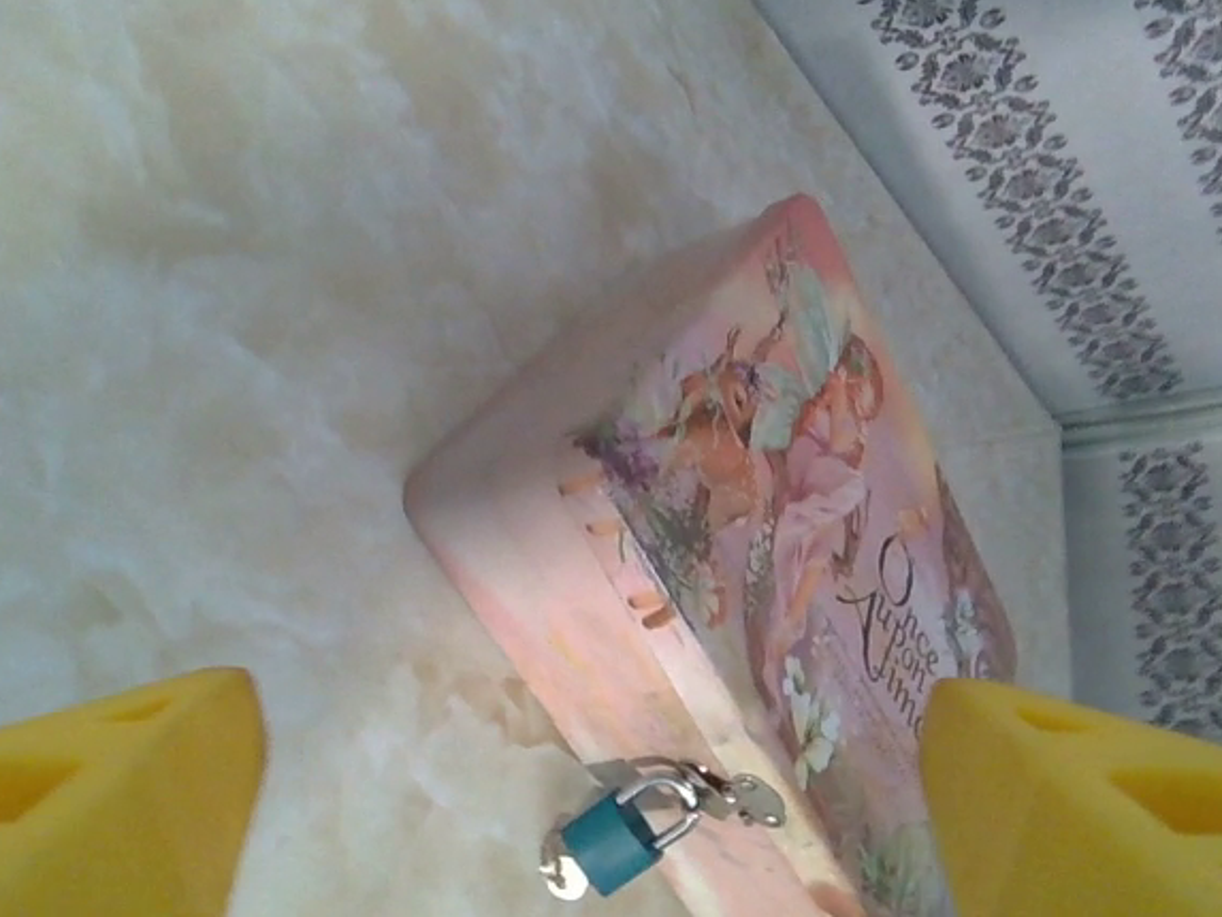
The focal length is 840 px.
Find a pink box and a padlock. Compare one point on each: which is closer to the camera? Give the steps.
Pink box: at (696, 521), depth: about 22.9 cm
Padlock: at (611, 841), depth: about 26.1 cm
Depths: 22.9 < 26.1
Answer: pink box
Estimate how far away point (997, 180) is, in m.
0.635
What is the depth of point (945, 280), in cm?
66.6
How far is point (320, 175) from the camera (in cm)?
26.3
